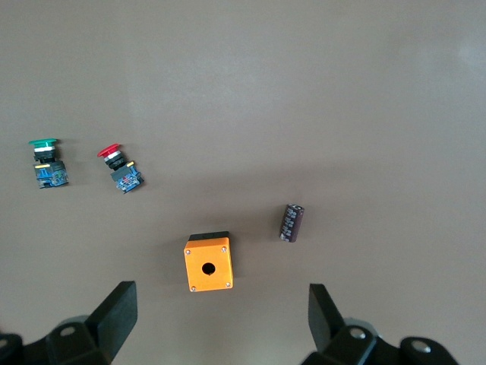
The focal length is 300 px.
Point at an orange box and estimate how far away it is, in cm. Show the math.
Location: (206, 251)
Edge pixels: (205, 234), (211, 290)
Apparent span = sqrt((211 - 205)^2 + (290 - 234)^2) = 56 px
True span ≈ 9.5 cm
Distance from the camera = focal length * true span / apparent span = 300 * 9.5 / 56 = 50.9 cm
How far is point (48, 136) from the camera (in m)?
0.488
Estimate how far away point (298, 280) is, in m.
0.559
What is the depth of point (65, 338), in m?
0.103
